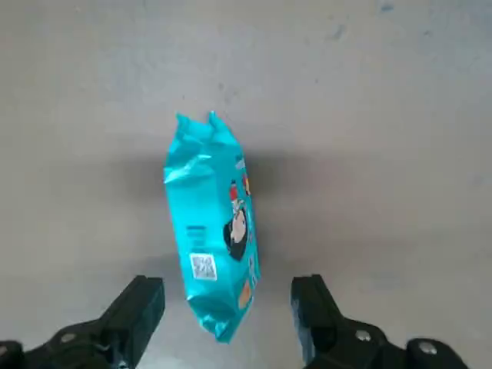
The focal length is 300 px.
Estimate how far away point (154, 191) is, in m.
0.197
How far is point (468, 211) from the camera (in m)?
0.220
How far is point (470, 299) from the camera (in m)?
0.235
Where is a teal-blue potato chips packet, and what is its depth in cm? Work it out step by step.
Pixel: (211, 231)
Edges: (195, 120), (234, 332)
Span in pixels = √((234 - 195)² + (332 - 120)²) = 216 px
Physical span ≈ 12.2 cm
Depth = focal length · physical span / span in pixels = 300 · 12.2 / 216 = 16.9 cm
